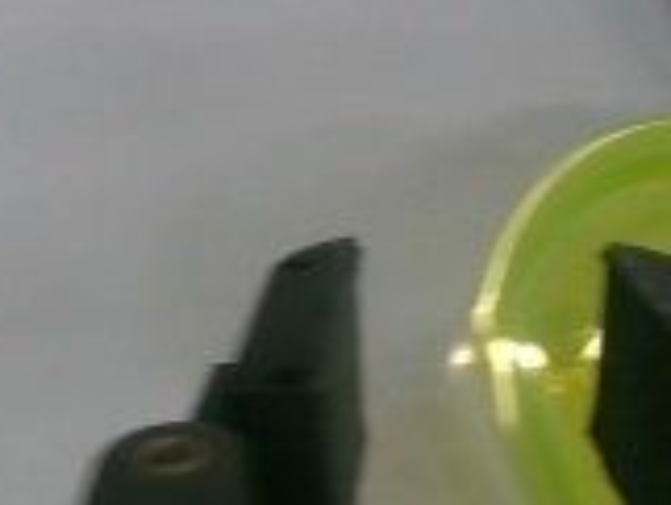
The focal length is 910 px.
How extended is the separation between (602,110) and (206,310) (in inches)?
4.67

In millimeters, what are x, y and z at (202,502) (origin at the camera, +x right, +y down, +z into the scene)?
(-11, 20, 72)

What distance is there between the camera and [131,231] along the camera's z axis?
0.200 metres

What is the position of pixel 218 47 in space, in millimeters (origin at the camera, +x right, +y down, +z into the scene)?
(-27, -48, 223)

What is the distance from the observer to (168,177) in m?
0.207

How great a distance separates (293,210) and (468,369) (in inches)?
2.10

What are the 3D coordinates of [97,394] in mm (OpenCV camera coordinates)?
(-47, 29, 184)

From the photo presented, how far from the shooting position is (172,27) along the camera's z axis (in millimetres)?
222

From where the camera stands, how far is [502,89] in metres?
0.235

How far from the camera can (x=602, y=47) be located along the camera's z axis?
0.248 meters

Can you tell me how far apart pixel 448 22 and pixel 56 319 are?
0.124 m

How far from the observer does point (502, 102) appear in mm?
233

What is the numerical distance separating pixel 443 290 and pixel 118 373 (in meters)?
0.074

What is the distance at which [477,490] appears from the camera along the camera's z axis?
0.190 metres

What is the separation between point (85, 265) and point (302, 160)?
2.14 inches

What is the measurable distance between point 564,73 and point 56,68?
126mm

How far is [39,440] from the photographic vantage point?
179 mm

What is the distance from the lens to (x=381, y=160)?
8.63 inches

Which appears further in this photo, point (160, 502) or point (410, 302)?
point (410, 302)
